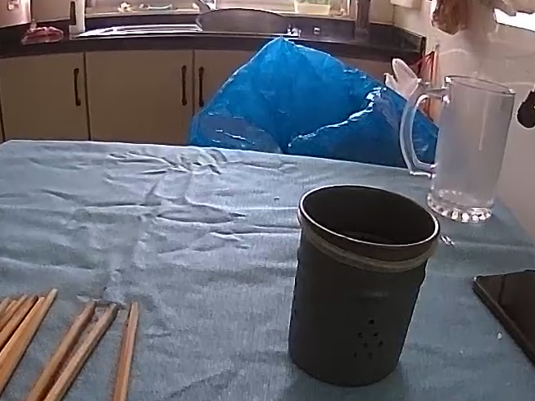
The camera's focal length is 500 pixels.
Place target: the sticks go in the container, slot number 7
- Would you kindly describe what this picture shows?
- The picture shows a kitchen table with a blue cloth, holding a dark perforated container, a clear handled mug, several wooden sticks and a flat dark object, with a blue plastic bag and cabinets behind.
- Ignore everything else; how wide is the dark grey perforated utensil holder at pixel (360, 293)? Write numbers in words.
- Seven centimetres.
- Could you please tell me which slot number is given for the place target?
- The slot number given is 7.
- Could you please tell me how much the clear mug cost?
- I'm sorry, but the mug's price can't be told from the photo.
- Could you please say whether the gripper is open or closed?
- I'm afraid I can't tell, because no gripper is visible in the photo.
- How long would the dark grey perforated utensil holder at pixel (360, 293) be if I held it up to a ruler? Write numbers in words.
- Twelve centimetres.
